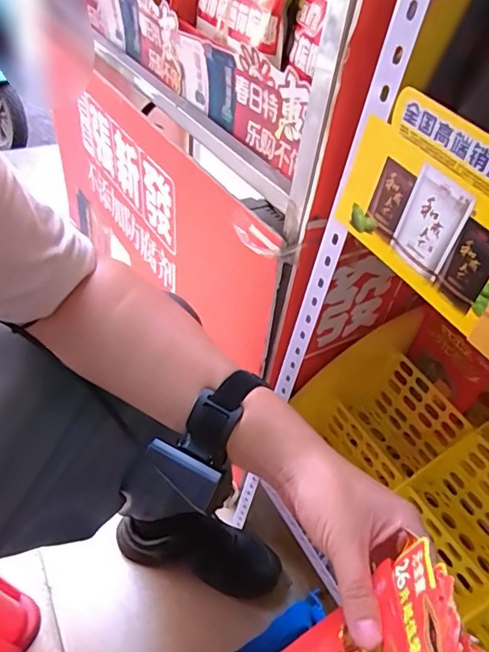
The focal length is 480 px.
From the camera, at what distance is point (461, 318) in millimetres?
333

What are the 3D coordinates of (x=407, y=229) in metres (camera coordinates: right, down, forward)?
(0.120, -0.071, 0.355)

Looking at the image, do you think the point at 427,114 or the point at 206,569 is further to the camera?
the point at 206,569

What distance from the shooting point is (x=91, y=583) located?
800 millimetres

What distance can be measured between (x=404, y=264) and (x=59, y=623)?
2.529 feet

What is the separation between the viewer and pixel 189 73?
1.971ft

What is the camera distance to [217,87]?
0.56 meters

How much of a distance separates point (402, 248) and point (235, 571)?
62.8cm

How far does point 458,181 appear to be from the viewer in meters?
0.31

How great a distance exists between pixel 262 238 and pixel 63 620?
689mm

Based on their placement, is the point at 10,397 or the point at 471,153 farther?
the point at 10,397

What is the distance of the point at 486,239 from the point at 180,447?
0.861 ft

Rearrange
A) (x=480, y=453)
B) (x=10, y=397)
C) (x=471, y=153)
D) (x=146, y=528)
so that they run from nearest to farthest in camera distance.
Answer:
(x=471, y=153)
(x=10, y=397)
(x=480, y=453)
(x=146, y=528)

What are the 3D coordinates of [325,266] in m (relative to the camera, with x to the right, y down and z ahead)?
(0.077, -0.055, 0.453)

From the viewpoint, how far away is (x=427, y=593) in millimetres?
254

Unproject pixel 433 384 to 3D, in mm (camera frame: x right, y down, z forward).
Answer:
(261, 81, 654)

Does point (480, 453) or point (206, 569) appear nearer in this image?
point (480, 453)

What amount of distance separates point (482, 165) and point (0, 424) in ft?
1.32

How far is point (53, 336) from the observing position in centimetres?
40.3

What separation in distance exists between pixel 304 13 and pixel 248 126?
0.12 m

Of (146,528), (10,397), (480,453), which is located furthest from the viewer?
(146,528)

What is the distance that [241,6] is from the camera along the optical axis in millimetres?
506

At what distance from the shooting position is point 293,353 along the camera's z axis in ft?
1.79
